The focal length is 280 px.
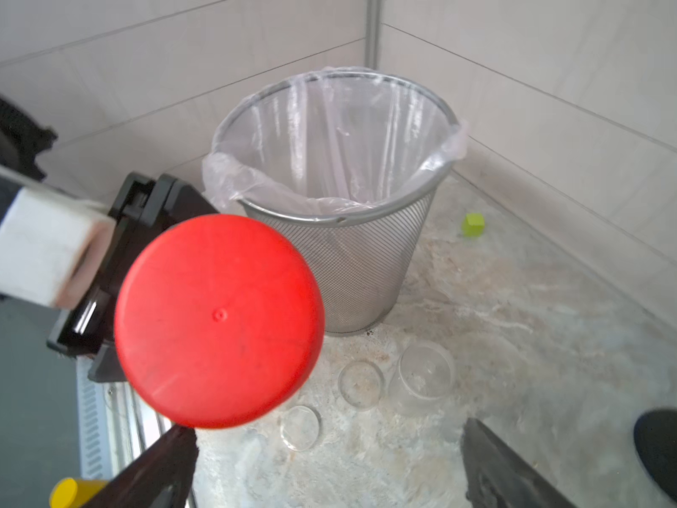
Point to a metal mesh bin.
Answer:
[339, 221]

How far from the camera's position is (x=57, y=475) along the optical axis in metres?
0.368

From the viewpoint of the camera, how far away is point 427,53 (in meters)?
0.650

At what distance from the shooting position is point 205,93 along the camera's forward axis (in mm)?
668

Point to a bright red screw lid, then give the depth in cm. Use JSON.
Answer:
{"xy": [218, 320], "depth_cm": 8.2}

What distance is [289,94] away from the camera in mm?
399

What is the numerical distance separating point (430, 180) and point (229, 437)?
413mm

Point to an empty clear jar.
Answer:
(421, 377)

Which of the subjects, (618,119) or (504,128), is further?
(504,128)

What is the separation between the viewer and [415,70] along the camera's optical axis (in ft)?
2.272

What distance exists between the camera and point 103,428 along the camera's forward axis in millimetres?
402

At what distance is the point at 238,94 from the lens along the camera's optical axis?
0.709 meters

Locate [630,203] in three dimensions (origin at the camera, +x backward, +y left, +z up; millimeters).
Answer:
(-462, -441, 70)

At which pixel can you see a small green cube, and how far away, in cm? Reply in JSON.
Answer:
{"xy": [474, 225], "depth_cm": 57.1}

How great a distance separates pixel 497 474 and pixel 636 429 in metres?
0.492

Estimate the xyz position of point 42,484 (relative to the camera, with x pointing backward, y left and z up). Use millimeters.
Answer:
(-362, 419, -303)

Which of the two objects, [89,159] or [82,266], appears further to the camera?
[89,159]

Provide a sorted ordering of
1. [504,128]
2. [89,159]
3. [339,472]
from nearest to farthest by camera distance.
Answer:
[339,472] < [504,128] < [89,159]

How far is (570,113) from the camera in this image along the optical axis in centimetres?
47.8

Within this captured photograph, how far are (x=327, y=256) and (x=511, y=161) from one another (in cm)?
48.5

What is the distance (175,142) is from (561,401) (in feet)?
2.928
